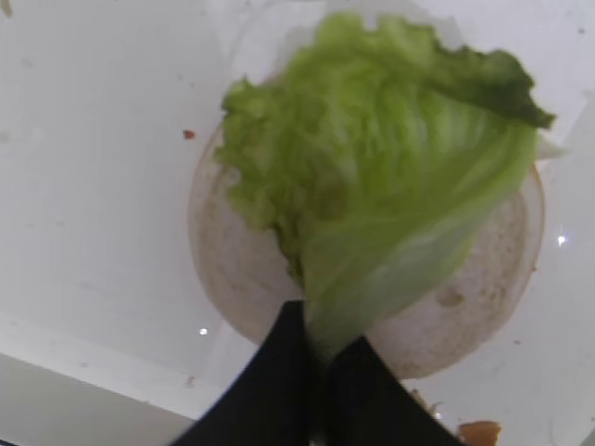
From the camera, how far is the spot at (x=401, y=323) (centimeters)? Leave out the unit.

14.8

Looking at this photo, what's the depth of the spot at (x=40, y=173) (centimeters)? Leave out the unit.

15.6

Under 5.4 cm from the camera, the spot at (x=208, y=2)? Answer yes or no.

No.

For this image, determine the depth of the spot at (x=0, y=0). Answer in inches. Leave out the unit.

5.3

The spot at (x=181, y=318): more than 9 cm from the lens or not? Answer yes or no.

Yes.

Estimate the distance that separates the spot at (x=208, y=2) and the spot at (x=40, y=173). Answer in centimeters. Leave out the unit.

7.1

